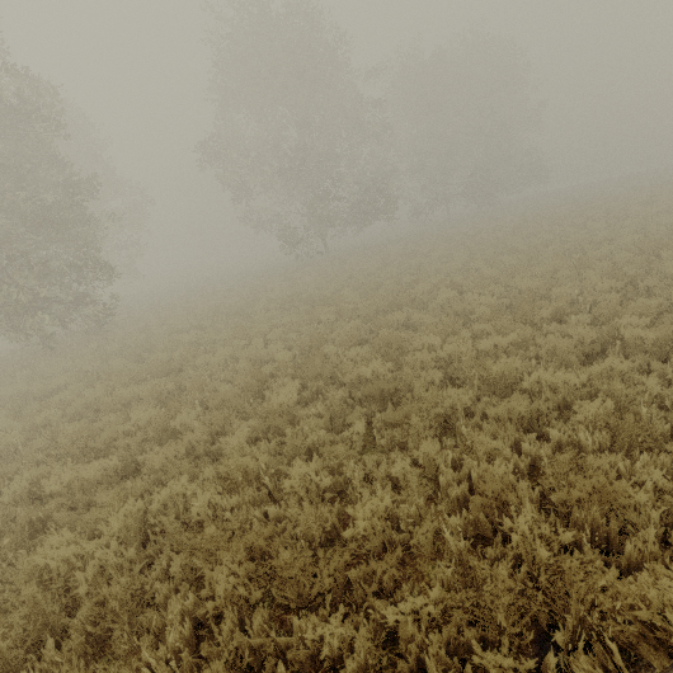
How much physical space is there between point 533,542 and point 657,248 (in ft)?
42.7

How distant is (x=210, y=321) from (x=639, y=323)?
46.9ft

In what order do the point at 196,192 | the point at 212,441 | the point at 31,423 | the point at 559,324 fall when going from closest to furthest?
1. the point at 212,441
2. the point at 559,324
3. the point at 31,423
4. the point at 196,192

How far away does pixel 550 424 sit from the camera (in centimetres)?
524

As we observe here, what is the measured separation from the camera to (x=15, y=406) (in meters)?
11.4

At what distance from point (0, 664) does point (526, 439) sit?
19.4 ft

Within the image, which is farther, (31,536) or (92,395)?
(92,395)

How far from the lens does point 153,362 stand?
12921 millimetres

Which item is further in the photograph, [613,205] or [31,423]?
[613,205]

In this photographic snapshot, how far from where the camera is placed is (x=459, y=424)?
5817mm

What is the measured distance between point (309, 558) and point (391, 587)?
935 millimetres

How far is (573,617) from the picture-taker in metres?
2.81

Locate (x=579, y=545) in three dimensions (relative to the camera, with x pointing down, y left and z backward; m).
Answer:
(1.93, -2.24, -3.52)

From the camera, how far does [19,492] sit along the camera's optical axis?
653cm

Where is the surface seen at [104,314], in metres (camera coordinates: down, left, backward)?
(-1.04, 11.49, -21.12)

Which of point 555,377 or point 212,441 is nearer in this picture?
point 555,377

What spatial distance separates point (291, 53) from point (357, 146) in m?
9.60

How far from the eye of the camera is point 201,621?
3941 mm

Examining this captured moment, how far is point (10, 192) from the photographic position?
671 inches

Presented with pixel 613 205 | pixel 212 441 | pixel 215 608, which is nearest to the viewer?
pixel 215 608

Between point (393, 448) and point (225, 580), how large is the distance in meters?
2.98
